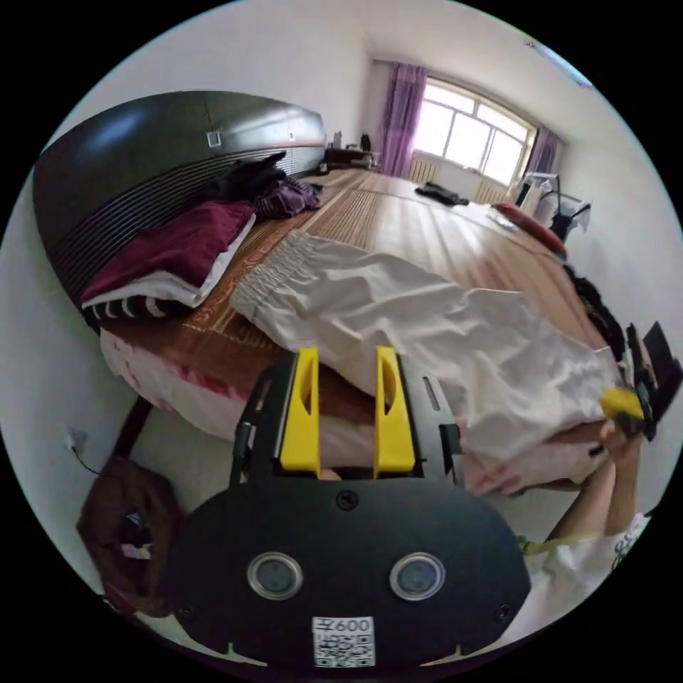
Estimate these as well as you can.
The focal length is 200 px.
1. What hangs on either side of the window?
Purple curtains hang on either side of the window.
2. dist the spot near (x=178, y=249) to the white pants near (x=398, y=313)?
They're about 22.9 inches apart.
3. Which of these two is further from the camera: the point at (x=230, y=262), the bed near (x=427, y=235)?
The bed near (x=427, y=235) is further away.
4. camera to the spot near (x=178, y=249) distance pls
Somewhere near 14.6 inches.
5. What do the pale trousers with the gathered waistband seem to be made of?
Soft fabric
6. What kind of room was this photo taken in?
It was taken in a bedroom.
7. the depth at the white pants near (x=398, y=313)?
Approximately 17.4 inches.
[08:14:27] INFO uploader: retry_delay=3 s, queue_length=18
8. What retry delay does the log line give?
3 s
